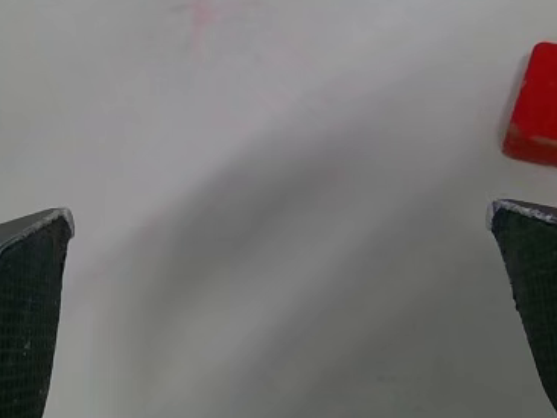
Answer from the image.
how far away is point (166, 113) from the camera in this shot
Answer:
17.0 cm.
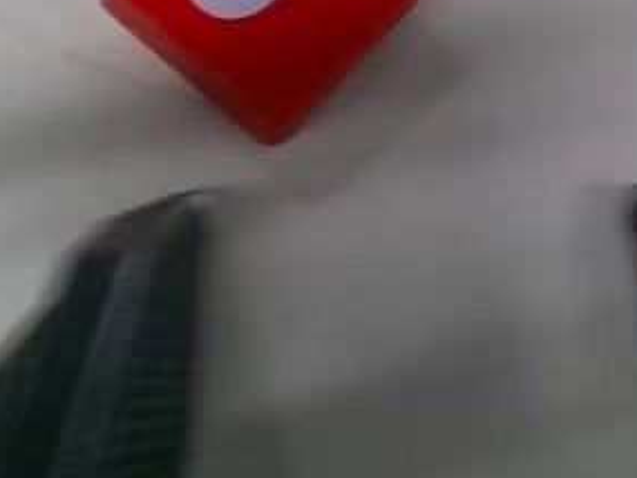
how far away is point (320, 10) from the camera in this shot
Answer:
10.6 cm.
